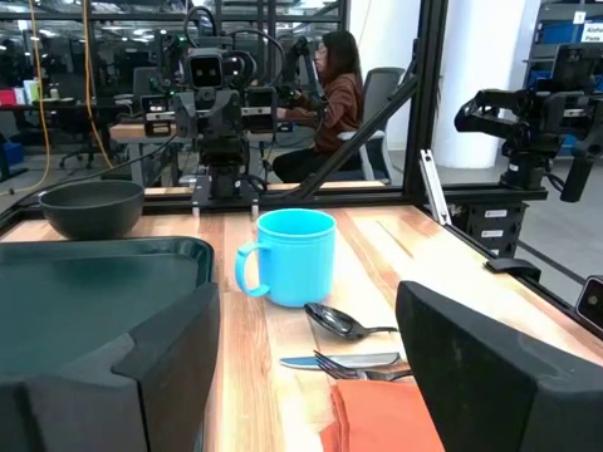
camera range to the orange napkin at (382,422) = 27.7cm.
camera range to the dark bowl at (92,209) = 54.7cm.
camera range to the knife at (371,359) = 36.4cm.
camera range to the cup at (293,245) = 40.8cm.
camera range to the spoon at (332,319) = 39.3cm.
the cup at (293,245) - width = 10.4cm.
